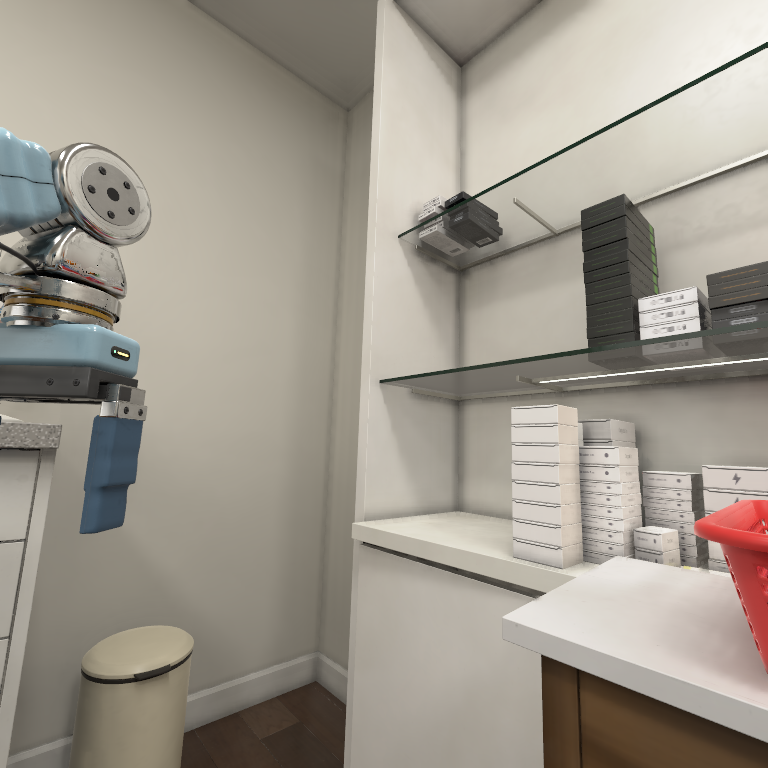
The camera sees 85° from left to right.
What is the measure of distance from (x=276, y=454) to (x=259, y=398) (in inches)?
8.86

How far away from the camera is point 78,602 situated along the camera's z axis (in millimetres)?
1153

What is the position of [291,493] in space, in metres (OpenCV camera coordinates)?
(-0.361, 0.428, 1.616)

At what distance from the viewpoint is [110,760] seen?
3.026 feet

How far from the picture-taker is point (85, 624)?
1.159 m

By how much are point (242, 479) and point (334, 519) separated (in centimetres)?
40.8

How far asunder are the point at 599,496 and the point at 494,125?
1.161m

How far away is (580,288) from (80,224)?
1.009 m

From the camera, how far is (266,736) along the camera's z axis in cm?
128.0

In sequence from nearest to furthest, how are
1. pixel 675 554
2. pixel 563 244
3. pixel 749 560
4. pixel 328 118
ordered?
pixel 749 560 < pixel 675 554 < pixel 563 244 < pixel 328 118

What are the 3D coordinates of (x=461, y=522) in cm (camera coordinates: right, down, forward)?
(18.8, 33.6, 100.2)

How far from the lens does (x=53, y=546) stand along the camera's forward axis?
3.705ft

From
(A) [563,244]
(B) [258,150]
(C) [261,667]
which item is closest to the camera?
(A) [563,244]

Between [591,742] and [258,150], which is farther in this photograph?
[258,150]

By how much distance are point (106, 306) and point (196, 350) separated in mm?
1221

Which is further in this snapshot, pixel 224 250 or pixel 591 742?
pixel 224 250

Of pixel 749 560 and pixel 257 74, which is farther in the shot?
pixel 257 74

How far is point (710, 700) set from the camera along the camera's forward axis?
0.269 metres

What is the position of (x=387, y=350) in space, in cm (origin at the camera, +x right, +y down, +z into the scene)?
(0.9, -8.7, 107.0)

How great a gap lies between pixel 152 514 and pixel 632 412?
1.367m

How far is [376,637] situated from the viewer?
0.869 metres

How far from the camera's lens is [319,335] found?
5.820ft

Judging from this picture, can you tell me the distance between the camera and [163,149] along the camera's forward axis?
142.0 centimetres
